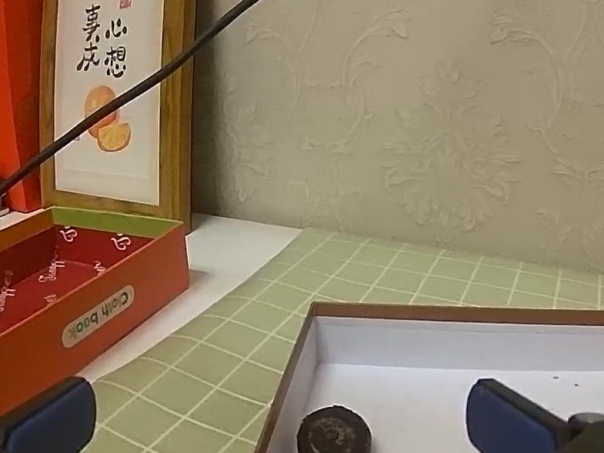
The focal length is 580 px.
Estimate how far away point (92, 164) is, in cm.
67.6
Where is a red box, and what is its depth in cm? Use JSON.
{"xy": [51, 268], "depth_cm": 54.7}
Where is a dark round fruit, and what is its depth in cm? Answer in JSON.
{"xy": [334, 438], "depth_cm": 27.8}
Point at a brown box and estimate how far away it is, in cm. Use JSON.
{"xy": [406, 365], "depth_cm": 37.0}
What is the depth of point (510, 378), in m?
0.347
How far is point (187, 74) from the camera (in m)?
0.583
